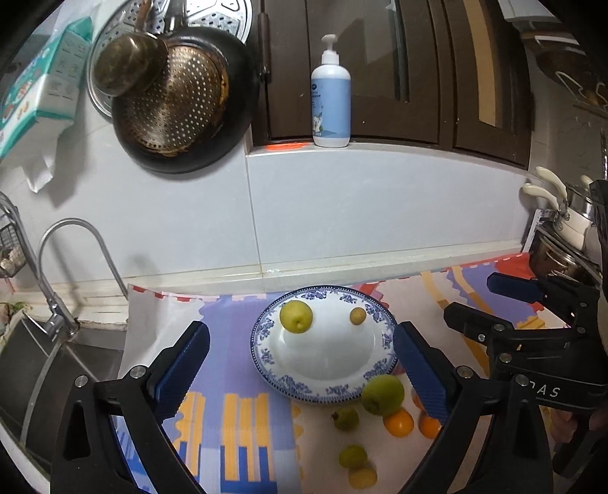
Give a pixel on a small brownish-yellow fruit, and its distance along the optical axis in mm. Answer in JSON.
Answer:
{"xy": [357, 315], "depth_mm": 346}

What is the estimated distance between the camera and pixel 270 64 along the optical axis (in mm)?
283

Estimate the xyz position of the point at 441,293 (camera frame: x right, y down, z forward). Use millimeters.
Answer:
(275, 70, 395)

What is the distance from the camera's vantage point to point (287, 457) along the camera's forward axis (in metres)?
0.186

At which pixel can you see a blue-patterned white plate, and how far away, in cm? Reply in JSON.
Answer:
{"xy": [266, 353], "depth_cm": 30.5}

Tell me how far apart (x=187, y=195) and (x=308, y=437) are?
37.0 centimetres

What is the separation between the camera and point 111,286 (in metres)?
0.385

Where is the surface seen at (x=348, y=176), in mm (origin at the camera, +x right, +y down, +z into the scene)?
(73, -126, 338)

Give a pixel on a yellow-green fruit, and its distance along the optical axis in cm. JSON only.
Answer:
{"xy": [296, 315], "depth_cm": 32.6}

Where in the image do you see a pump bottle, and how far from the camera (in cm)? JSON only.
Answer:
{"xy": [330, 99], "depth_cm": 27.7}

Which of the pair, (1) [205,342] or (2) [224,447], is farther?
(2) [224,447]

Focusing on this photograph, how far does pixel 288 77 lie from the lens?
0.300 m

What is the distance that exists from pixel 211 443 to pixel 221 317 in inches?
8.52

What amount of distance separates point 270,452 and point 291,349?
0.503ft

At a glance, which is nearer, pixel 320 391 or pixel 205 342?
pixel 205 342

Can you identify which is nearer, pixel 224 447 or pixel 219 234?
pixel 224 447

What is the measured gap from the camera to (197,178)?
312 mm

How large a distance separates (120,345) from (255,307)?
29.2 cm

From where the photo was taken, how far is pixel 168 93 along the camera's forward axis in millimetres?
201

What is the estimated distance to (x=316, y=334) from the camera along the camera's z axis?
342mm

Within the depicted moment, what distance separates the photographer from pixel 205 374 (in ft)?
0.923
